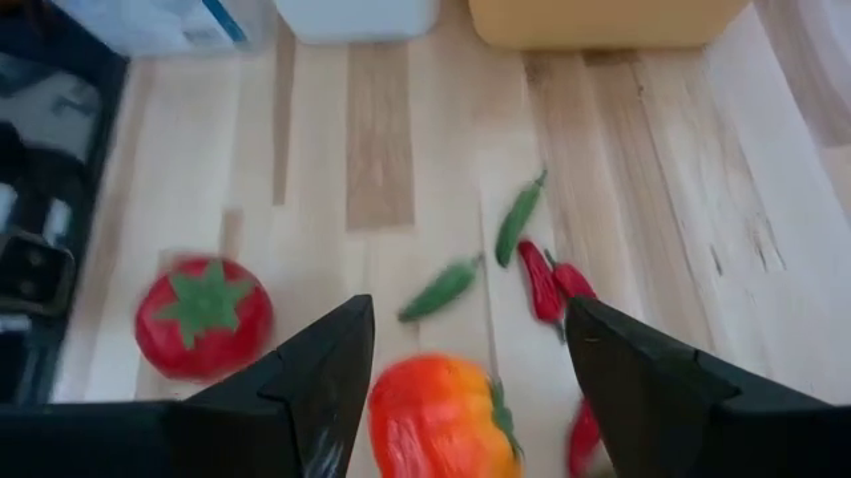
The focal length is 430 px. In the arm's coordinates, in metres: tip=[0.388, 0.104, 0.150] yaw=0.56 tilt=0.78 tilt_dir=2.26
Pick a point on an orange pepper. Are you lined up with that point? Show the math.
Orange pepper: at (439, 418)
Where the gripper would land, going straight down: (482, 367)
Gap right in the picture ≈ -0.019 m
Gap up in the picture ≈ -0.022 m
Picture right, in the arm's axes = (cos(yaw), sin(yaw)) = (cos(0.56), sin(0.56)) = (0.847, 0.531)
Picture up, in the arm's axes = (-sin(yaw), cos(yaw)) = (-0.531, 0.847)
Move = gap right · picture right + gap up · picture up = -0.019 · (0.847, 0.531) + (-0.022) · (-0.531, 0.847) = (-0.004, -0.029) m
Target = tip + move = (0.388, 0.104) + (-0.004, -0.029) = (0.384, 0.075) m
Length of the move = √((-0.004)² + (-0.029)²) = 0.029 m
Lined up (within 0.02 m)? 0.029 ≥ 0.02, so no
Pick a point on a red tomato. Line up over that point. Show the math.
Red tomato: at (202, 316)
Where the gripper would land, going straight down: (482, 367)
Gap right in the picture ≈ -0.137 m
Gap up in the picture ≈ 0.023 m
Picture right, in the arm's axes = (cos(yaw), sin(yaw)) = (cos(0.56), sin(0.56)) = (0.847, 0.531)
Picture up, in the arm's axes = (-sin(yaw), cos(yaw)) = (-0.531, 0.847)
Move = gap right · picture right + gap up · picture up = -0.137 · (0.847, 0.531) + 0.023 · (-0.531, 0.847) = (-0.128, -0.053) m
Target = tip + move = (0.388, 0.104) + (-0.128, -0.053) = (0.260, 0.051) m
Length of the move = √((-0.128)² + (-0.053)²) = 0.139 m
Lined up before the move (within 0.02 m)? 0.139 ≥ 0.02, so no
